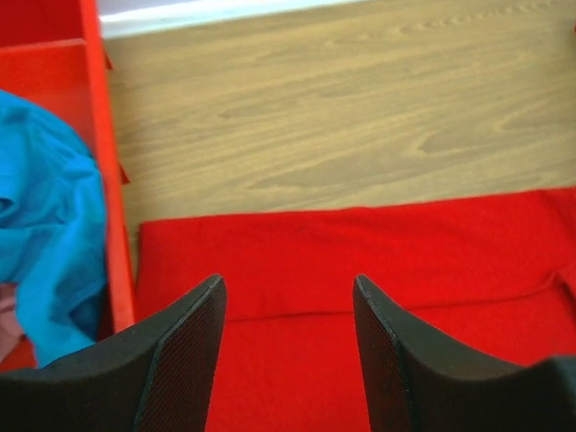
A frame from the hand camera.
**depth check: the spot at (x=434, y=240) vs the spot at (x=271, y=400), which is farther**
The spot at (x=434, y=240).

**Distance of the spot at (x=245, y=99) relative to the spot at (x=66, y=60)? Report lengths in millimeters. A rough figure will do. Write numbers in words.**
Two hundred two millimetres.

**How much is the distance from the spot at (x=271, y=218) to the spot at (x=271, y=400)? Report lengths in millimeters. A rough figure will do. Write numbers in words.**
One hundred sixty-one millimetres.

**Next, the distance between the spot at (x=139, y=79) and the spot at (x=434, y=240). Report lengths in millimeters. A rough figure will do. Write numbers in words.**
Three hundred sixty millimetres.

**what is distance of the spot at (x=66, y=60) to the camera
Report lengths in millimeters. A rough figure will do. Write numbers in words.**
Four hundred sixty-seven millimetres.

